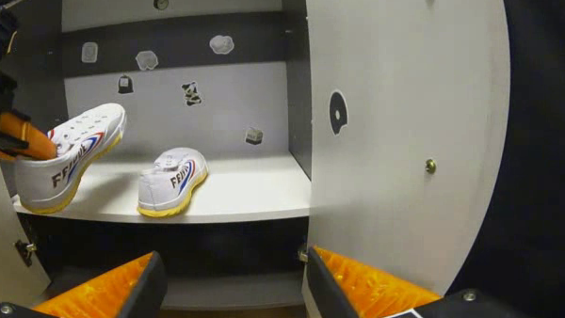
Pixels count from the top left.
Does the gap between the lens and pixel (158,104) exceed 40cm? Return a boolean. True
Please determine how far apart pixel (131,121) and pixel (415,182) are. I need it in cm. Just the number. 56.1
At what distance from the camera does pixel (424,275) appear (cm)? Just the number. 13.8
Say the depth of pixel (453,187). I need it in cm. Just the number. 11.9
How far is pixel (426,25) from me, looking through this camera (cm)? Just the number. 11.7
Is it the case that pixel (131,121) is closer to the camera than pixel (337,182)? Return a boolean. False
